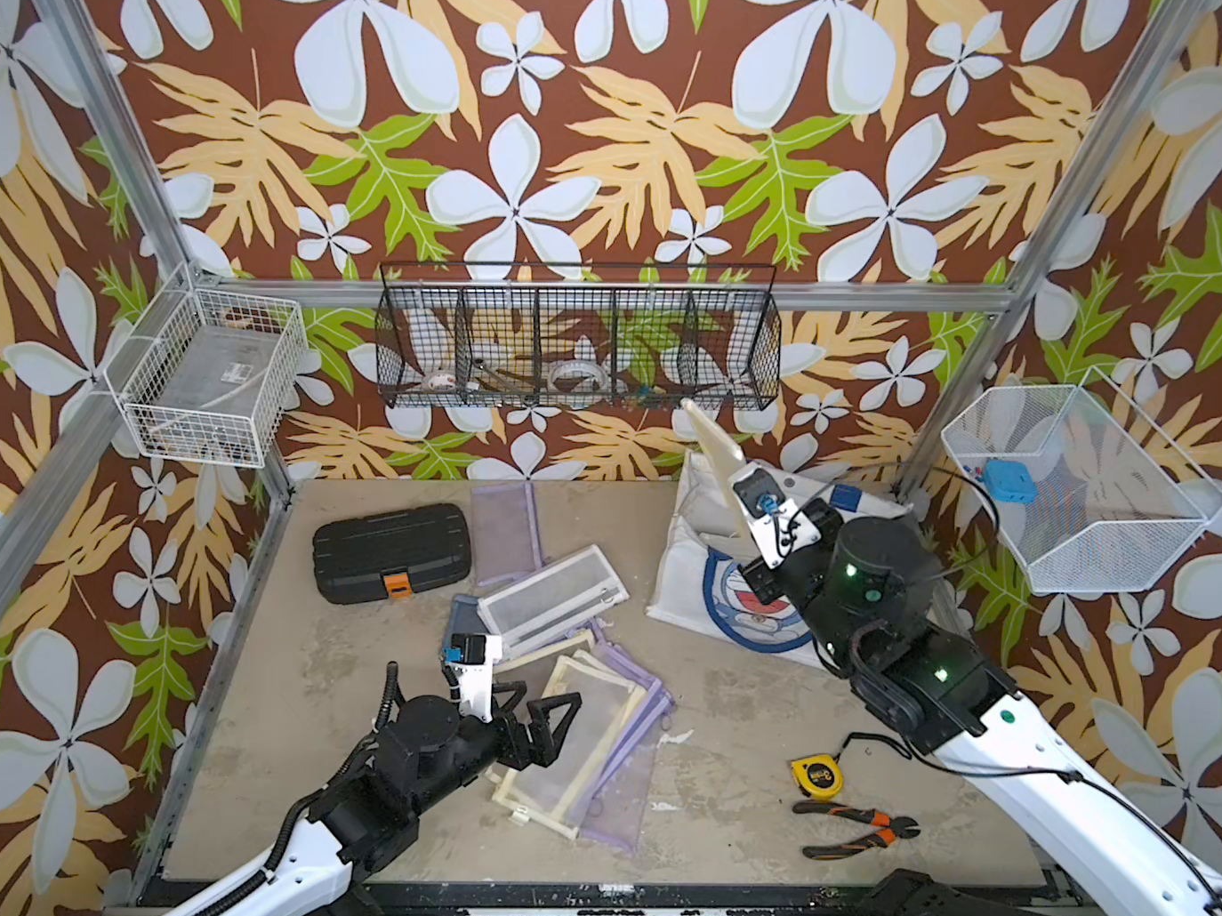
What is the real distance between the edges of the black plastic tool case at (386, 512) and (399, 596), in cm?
15.2
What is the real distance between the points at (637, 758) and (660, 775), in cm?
3.9
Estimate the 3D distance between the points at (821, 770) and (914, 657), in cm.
43.8
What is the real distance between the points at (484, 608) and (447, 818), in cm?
30.2
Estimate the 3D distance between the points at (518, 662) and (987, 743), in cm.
63.9
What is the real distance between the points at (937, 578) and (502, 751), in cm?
44.1
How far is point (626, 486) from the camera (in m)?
1.254
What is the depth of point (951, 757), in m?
0.474
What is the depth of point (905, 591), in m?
0.454
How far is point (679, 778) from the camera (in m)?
0.889
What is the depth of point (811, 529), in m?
0.574
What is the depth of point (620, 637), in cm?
103.0
